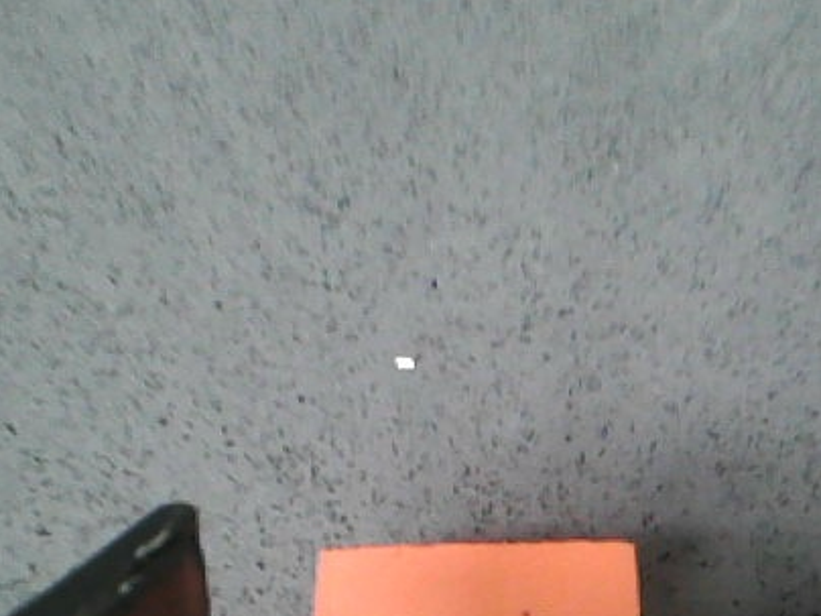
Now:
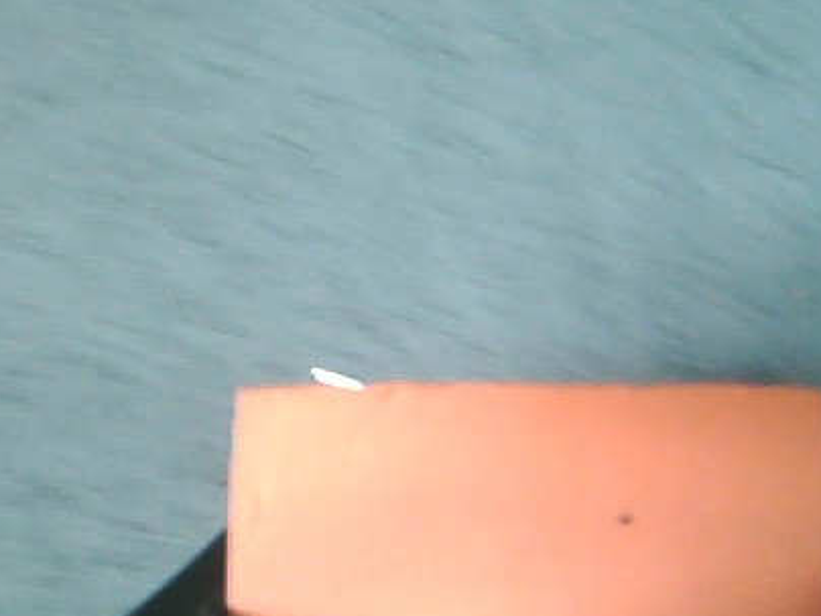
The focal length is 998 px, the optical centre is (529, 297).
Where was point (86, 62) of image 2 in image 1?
out of view
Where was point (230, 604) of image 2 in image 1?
moved
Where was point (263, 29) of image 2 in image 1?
out of view
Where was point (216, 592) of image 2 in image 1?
on the gripper
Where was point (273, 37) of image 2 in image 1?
out of view
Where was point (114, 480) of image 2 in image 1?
out of view
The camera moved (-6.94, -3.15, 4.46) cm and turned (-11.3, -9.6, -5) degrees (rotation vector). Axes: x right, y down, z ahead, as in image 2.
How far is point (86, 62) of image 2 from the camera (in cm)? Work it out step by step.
Same point in image 1: out of view, so can't triangulate
Depth by eye ≈ 26.4 cm
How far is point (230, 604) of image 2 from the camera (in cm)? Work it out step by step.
Same point in image 1: it moved, so can't triangulate
Depth by eye ≈ 9.2 cm
